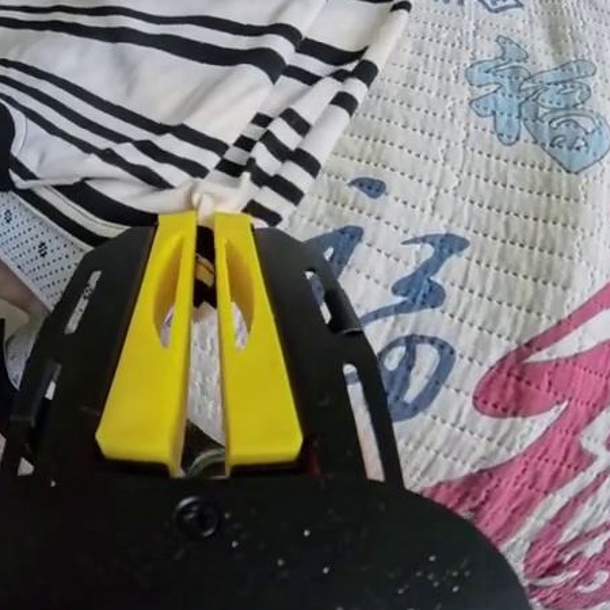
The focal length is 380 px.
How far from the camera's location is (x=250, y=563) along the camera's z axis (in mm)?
48

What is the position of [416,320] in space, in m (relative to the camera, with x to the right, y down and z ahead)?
(0.068, 0.011, 0.235)

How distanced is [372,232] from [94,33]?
33.5 cm

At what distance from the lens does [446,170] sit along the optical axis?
0.249 metres

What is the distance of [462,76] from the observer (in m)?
0.258

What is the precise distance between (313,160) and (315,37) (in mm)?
123

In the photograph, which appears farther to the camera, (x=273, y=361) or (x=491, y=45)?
(x=491, y=45)

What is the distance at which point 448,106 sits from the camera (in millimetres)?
255

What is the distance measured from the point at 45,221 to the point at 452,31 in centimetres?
39.3

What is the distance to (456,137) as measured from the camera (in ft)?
0.823

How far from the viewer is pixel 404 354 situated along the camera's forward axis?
0.764 ft

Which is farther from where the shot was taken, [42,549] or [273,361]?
[273,361]

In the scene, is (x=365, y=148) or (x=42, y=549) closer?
(x=42, y=549)

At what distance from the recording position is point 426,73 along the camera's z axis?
0.860 ft

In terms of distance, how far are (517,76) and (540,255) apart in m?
0.142

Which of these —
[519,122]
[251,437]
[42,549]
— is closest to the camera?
[42,549]

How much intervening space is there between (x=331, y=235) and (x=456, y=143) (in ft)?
0.369

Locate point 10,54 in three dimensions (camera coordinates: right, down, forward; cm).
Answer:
(-34.6, -29.7, 29.8)

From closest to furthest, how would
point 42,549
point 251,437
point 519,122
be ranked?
point 42,549 → point 251,437 → point 519,122

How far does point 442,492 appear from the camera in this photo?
0.233 m

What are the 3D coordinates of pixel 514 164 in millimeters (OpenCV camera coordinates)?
(148, -86, 239)

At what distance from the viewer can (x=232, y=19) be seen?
25.4 cm

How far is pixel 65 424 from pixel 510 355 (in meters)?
0.228
